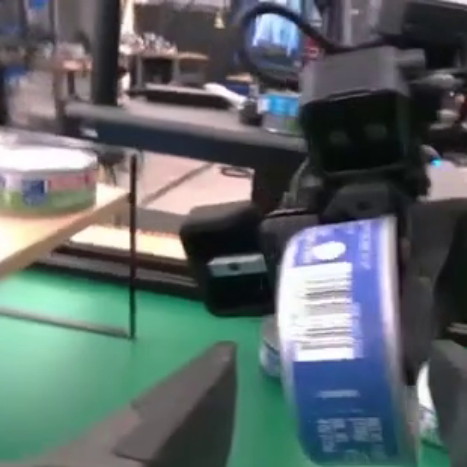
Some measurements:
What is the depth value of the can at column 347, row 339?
13.6 cm
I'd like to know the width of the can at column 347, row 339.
3.3 cm
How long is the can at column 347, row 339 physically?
7.3 cm
